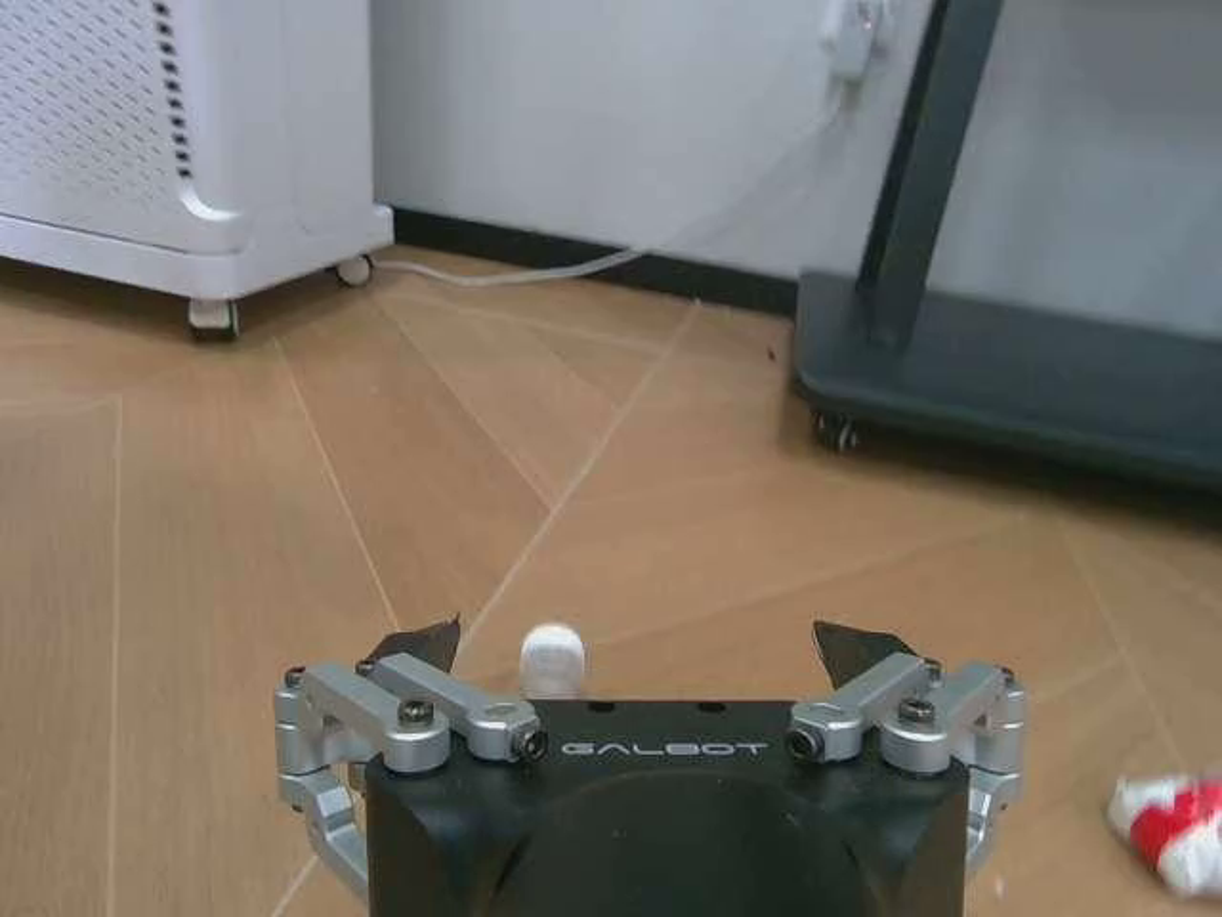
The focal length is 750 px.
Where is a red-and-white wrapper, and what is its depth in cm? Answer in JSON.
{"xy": [1169, 820], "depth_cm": 34.3}
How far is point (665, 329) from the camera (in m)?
0.980
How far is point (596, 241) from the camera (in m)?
1.115
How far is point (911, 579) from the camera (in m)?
0.535
